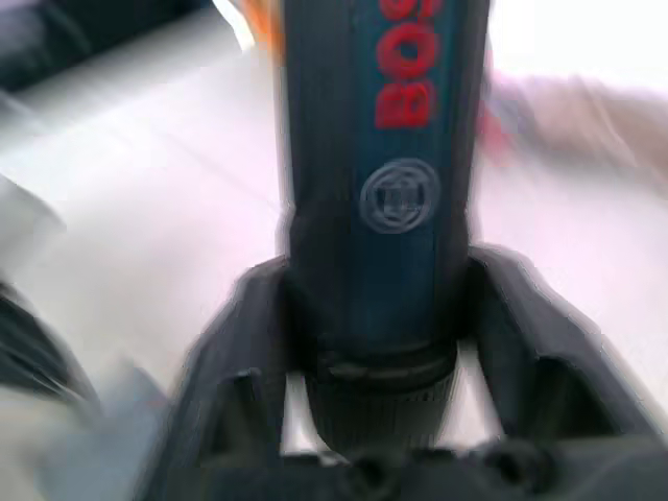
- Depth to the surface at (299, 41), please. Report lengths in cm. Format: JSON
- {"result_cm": 6.0}
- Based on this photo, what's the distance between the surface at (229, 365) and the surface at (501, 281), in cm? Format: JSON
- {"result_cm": 4.7}
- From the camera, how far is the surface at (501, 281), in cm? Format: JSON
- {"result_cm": 7.1}
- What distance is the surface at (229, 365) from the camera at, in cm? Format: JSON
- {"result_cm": 6.1}
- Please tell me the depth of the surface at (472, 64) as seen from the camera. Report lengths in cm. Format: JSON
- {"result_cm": 6.1}
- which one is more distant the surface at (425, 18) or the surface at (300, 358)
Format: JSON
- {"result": "surface at (300, 358)"}
